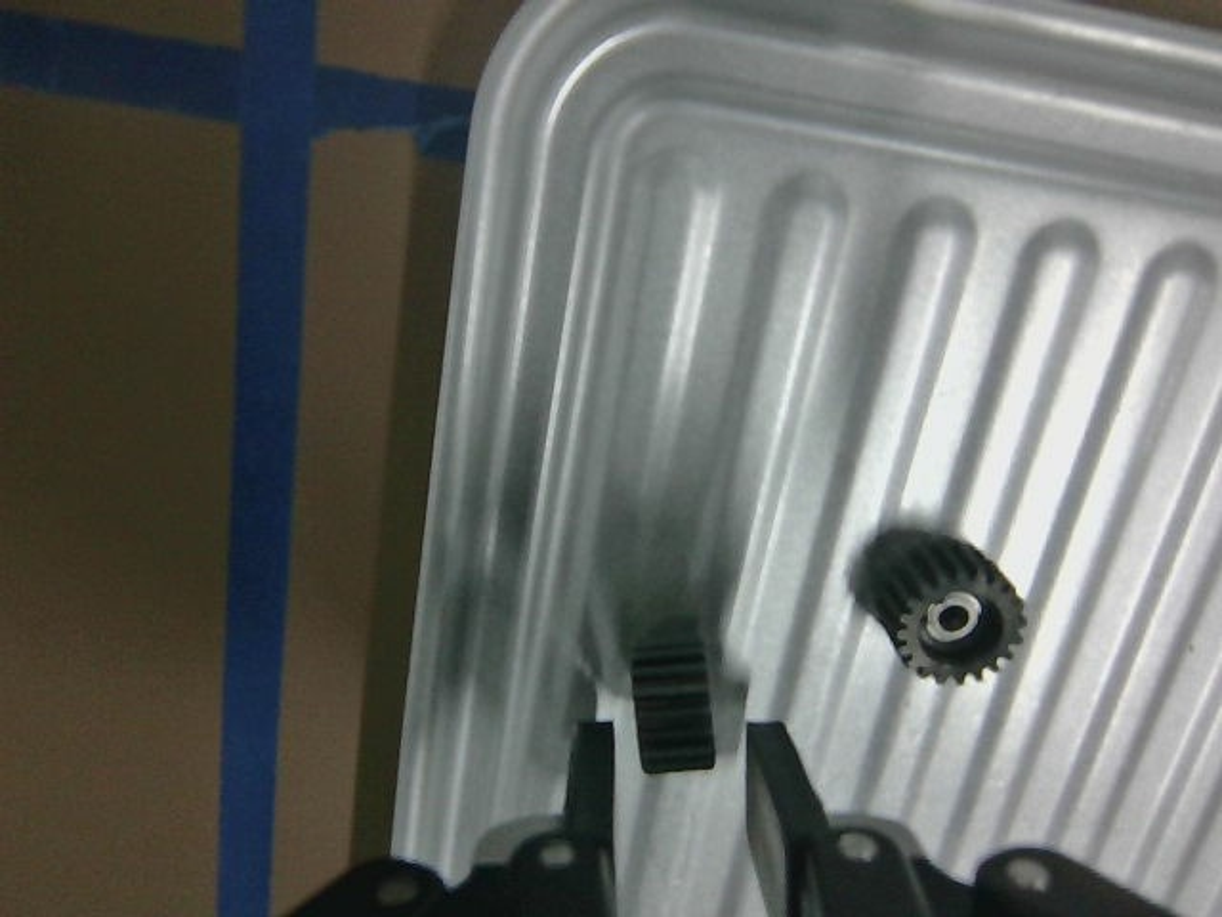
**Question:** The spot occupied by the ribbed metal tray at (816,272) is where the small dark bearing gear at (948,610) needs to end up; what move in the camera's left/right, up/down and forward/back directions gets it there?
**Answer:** Left: 2.3cm; up: 5.3cm; back: 0.9cm

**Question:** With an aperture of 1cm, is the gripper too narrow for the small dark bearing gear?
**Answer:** Yes

